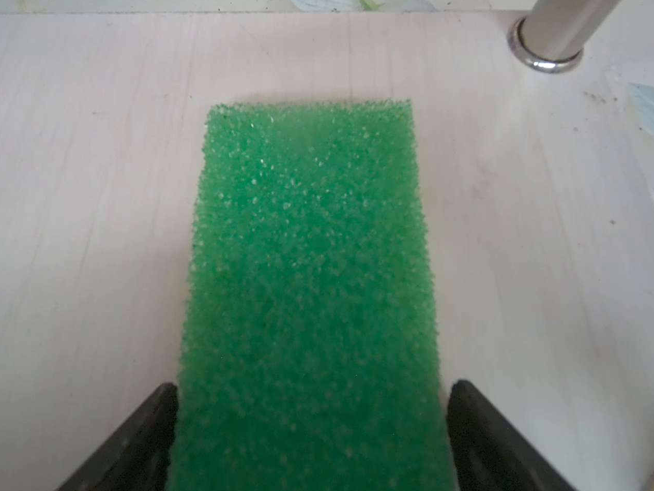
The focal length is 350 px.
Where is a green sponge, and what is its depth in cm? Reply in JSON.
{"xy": [309, 440], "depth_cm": 8.1}
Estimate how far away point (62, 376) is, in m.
0.105
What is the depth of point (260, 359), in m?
0.087
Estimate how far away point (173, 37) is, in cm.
15.5
